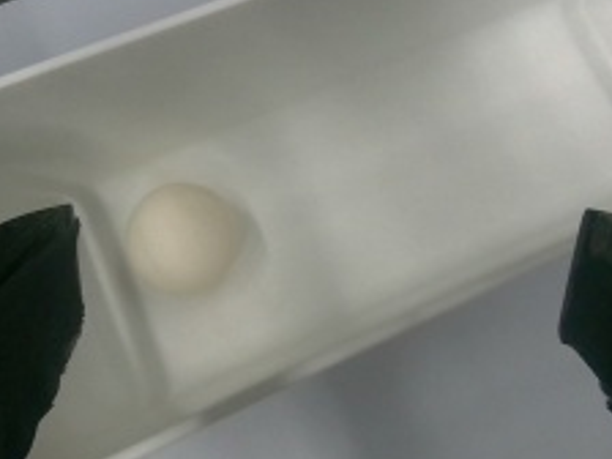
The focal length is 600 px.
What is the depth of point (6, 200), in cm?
20.2
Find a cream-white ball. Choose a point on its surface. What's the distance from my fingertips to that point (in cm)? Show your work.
Where the fingertips would meet: at (308, 241), depth ≈ 11.2 cm
Cream-white ball: at (187, 228), depth ≈ 23.9 cm
Ahead = object depth - fingertip depth = 23.9 - 11.2 = 12.7 cm
Right of the fingertips ≈ -3.9 cm
Down from the fingertips ≈ 0.2 cm
Total distance = sqrt(ahead^2 + right^2 + down^2) = sqrt(12.7^2 + (-3.9)^2 + 0.2^2) = 13.3 cm
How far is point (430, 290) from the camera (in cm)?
23.0
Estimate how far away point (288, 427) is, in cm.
22.4
